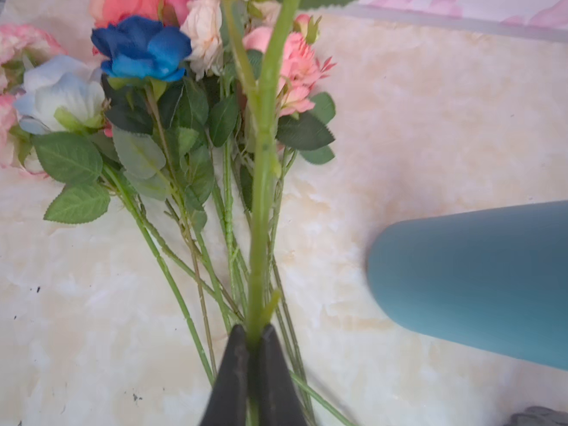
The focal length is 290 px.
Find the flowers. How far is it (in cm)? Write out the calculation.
Position in the image: (142, 47)
Edges: (93, 43), (191, 51)
Apparent span = sqrt((191 - 93)^2 + (51 - 43)^2) = 98 px
Physical span ≈ 7.6 cm
Distance from the camera = focal length * physical span / apparent span = 290 * 7.6 / 98 = 22.5 cm
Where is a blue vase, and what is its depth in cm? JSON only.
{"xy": [519, 285], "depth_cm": 14.4}
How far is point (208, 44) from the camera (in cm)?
26.5
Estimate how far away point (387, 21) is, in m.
0.387
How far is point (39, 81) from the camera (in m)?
0.230
